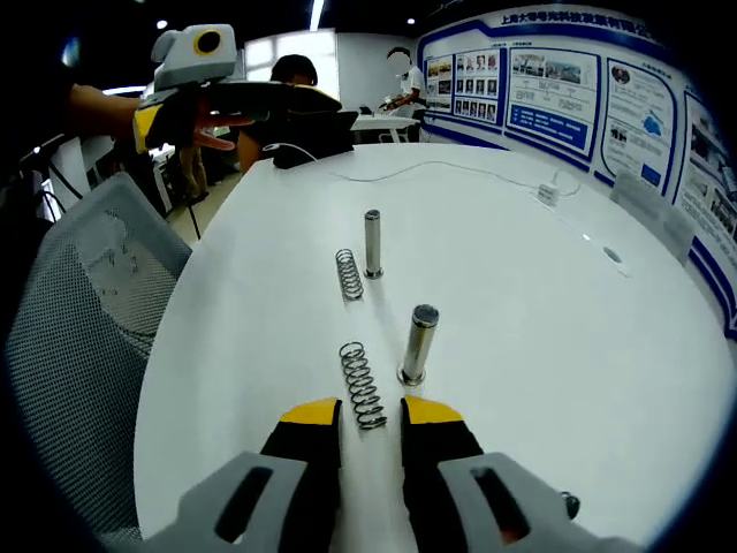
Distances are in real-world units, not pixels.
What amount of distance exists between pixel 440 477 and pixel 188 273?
0.293 m

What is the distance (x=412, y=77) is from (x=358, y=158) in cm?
229.3

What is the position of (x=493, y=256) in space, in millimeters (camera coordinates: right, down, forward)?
(125, -30, 228)

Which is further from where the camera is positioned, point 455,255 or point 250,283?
point 455,255

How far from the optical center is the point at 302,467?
0.186ft

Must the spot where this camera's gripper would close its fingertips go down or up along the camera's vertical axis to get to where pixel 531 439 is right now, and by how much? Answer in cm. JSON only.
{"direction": "down", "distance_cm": 2.9}

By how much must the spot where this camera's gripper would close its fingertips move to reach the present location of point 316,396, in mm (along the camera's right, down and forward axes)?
(-37, 4, 3)

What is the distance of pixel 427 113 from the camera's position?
3.483 meters

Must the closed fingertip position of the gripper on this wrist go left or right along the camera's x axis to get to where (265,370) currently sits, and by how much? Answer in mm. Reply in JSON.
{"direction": "left", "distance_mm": 74}

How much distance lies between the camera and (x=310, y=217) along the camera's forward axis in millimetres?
296

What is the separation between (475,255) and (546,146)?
8.132 feet

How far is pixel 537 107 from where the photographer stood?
1480mm

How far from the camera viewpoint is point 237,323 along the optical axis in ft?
0.556

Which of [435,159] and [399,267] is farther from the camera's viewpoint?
[435,159]

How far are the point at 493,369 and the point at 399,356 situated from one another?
64 mm

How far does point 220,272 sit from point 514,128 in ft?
9.701

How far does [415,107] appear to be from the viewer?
6.776 feet

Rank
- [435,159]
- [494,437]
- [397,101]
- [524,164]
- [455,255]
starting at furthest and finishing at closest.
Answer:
1. [397,101]
2. [524,164]
3. [435,159]
4. [455,255]
5. [494,437]

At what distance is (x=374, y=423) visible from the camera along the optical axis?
0.115 metres

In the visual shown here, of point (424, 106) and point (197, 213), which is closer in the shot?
point (424, 106)

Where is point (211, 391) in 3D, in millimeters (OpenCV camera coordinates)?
(-107, 71, 125)

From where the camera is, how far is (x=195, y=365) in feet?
0.451

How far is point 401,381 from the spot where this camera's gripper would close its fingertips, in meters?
0.017

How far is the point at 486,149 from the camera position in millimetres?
748

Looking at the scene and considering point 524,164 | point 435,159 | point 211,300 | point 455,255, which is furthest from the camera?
point 524,164

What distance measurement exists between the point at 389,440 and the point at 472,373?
6.6 cm

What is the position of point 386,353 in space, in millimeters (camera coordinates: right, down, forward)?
(9, 44, 152)
